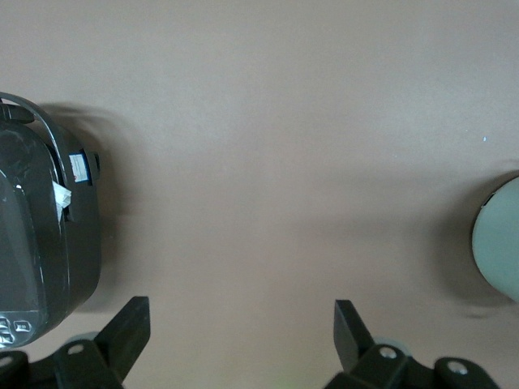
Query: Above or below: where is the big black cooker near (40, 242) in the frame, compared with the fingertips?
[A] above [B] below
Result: A
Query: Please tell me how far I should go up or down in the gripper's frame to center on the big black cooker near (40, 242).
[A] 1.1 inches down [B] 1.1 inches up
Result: A
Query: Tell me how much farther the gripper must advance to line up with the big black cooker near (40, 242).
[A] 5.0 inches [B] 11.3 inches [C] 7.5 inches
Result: B
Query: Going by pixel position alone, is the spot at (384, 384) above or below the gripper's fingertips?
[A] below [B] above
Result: A
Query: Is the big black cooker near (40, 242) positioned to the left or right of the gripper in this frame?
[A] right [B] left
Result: B
